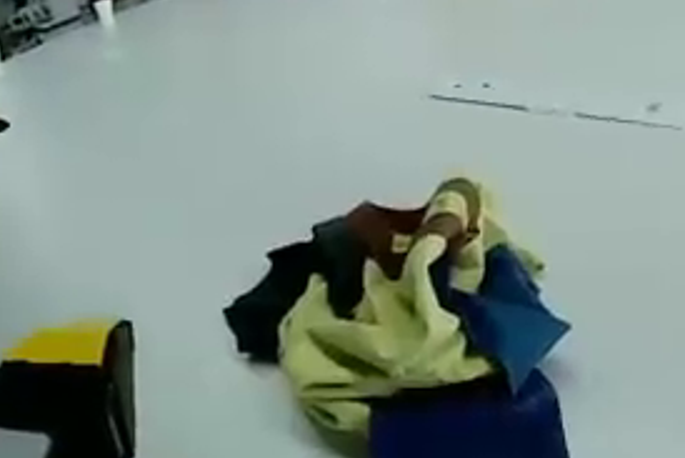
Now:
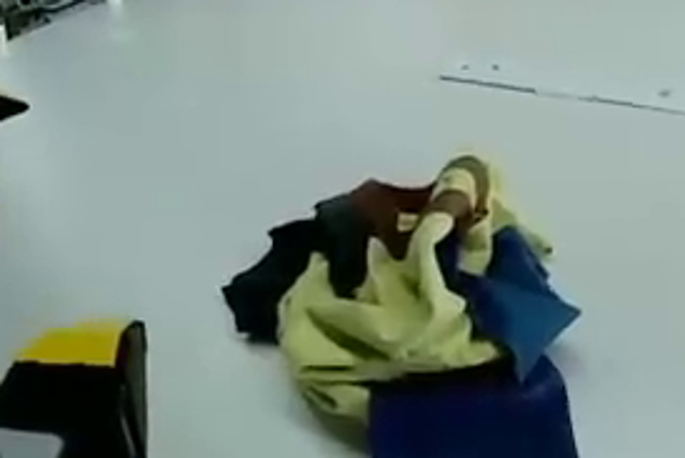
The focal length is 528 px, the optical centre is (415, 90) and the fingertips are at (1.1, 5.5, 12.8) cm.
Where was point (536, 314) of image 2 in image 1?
[528, 329]
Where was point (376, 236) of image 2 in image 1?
[371, 257]
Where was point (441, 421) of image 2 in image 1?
[438, 435]
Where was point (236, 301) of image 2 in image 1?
[237, 322]
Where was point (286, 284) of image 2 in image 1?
[286, 305]
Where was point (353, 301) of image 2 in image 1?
[352, 321]
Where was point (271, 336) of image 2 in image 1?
[272, 356]
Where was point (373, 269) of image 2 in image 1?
[370, 289]
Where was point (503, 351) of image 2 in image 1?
[496, 366]
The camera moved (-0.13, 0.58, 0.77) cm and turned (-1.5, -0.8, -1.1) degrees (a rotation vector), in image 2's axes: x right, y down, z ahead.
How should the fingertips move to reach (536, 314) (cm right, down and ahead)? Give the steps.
Same point in image 1: (528, 329)
Lens distortion: too large to triangulate
Estimated depth ~ 22.7 cm
Right of the camera ~ 5.7 cm
Down from the camera ~ 10.5 cm
From the fingertips = (right, down, depth) - fingertips = (5.7, 10.5, 22.7) - (1.1, 5.5, 12.8) = (4.6, 5.0, 9.9) cm
Between the fingers? no
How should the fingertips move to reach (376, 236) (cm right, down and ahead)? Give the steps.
Same point in image 1: (371, 257)
Lens distortion: small
Corrected for the turn = (371, 257) rotated by (1.5, 0.8, 1.1) degrees = (376, 241)
Disparity in y = 241 - 236 = 5 px, too small to triangulate
Estimated depth ~ 26.5 cm
Right of the camera ~ -2.0 cm
Down from the camera ~ 7.5 cm
From the fingertips = (right, down, depth) - fingertips = (-2.0, 7.5, 26.5) - (1.1, 5.5, 12.8) = (-3.1, 2.0, 13.7) cm
Between the fingers? no
